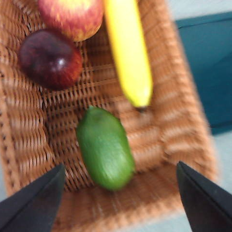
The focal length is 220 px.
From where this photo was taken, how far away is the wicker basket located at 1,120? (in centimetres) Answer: roughly 20.7 centimetres
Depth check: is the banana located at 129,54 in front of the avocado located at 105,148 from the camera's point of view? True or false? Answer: false
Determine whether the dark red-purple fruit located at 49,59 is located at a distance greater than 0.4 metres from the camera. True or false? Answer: false
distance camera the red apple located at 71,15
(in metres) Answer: roughly 0.224 metres
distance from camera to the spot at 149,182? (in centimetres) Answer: roughly 24.2 centimetres
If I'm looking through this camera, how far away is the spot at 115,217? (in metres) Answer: roughly 0.197 metres
